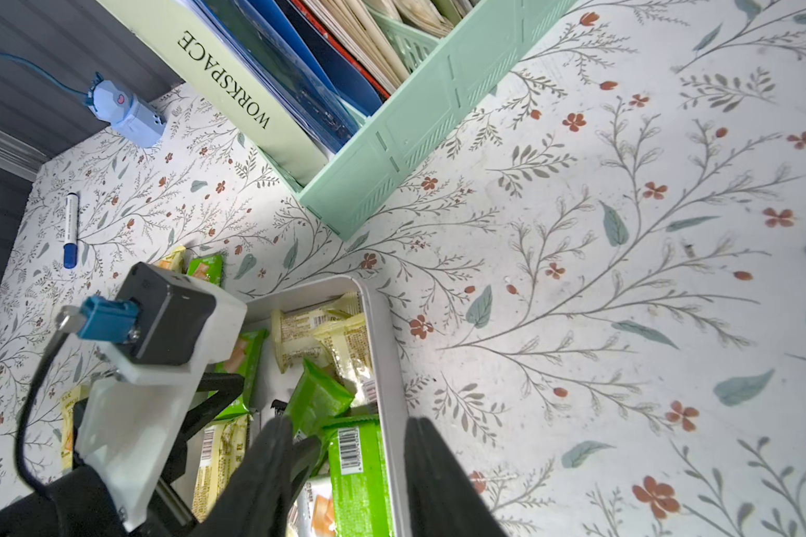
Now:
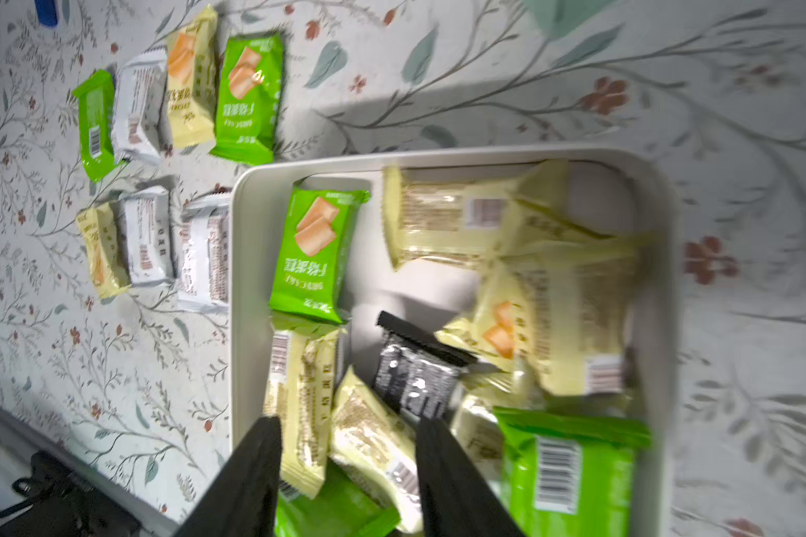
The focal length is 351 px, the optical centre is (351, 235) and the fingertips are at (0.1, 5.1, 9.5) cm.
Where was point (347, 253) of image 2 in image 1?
[256, 370]
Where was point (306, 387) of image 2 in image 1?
[223, 458]
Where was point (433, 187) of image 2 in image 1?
[295, 316]
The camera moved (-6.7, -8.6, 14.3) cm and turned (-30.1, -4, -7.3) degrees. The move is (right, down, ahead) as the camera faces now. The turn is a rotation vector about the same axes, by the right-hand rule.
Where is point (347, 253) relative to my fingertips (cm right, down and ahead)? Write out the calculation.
In image 1: (256, 370)
Lens distortion: small, but non-square pixels can throw off triangulation
Depth by eye ≈ 20.6 cm
Right of the camera = (x - centre x) · depth / focal length = (347 - 351) · 20.6 / 351 = -0.2 cm
Down from the camera = (y - centre y) · depth / focal length = (253 - 235) · 20.6 / 351 = 1.1 cm
Offset = (right, down, depth) - fingertips = (-0.2, 1.1, 20.6) - (0.1, 5.1, 9.5) = (-0.3, -4.0, 11.1) cm
Is that point where the fingertips would close? no
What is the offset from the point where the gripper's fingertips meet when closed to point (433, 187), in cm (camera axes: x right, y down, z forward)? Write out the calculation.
In image 1: (295, 316)
Lens distortion: small
Corrected for the turn = (295, 316) rotated by (30.1, 4, 7.3) degrees = (322, 121)
Parallax in x = 322 - 433 = -111 px
Pixels from centre = 322 - 351 = -29 px
Depth = (focal length · move right - pixels from centre · move ahead) / parallax = (351 · (-6.7) - (-29) · 14.3) / (-111) = (-2351.7 - (-414.7)) / (-111) = -1937 / (-111) = 17.5 cm
Right of the camera ≈ 4.1 cm
Down from the camera ≈ -2.2 cm
Offset = (right, down, depth) - fingertips = (4.1, -2.2, 17.5) - (0.1, 5.1, 9.5) = (4.0, -7.3, 8.0) cm
Is that point where the fingertips would close? no
